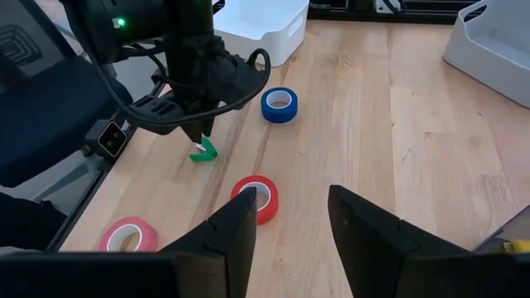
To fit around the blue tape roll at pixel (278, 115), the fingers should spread 5.8 cm.
